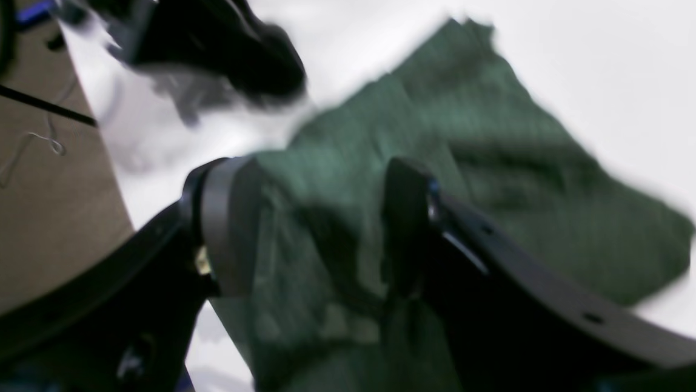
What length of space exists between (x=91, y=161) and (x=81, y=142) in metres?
0.087

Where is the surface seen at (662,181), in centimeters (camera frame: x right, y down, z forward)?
(15.5, -0.7, 16.7)

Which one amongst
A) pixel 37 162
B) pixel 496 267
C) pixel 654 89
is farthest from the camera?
pixel 37 162

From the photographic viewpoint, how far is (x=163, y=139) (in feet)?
0.776

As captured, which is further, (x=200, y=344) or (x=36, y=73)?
(x=36, y=73)

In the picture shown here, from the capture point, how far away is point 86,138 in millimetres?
1179

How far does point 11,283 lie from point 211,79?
160.9 centimetres

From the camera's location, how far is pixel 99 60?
0.839ft

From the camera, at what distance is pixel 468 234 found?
7.9 centimetres

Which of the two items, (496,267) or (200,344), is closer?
(496,267)

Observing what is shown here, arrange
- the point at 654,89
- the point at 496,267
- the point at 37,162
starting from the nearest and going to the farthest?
the point at 496,267 < the point at 654,89 < the point at 37,162

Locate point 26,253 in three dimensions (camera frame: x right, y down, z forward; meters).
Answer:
(-1.225, 0.221, 1.211)

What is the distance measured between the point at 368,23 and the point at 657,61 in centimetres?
15.5

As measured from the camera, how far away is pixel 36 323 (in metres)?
0.049

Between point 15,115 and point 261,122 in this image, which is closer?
point 261,122

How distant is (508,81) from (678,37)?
3.21 inches

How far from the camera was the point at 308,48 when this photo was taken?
221 mm

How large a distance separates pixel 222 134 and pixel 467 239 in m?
0.195

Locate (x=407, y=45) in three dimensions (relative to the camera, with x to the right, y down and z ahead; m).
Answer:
(0.036, -0.093, 0.206)

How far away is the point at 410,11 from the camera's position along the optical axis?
207mm

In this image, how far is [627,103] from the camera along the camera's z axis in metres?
0.173

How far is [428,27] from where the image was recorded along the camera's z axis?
20.4cm

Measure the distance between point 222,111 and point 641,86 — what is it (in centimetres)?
24.3
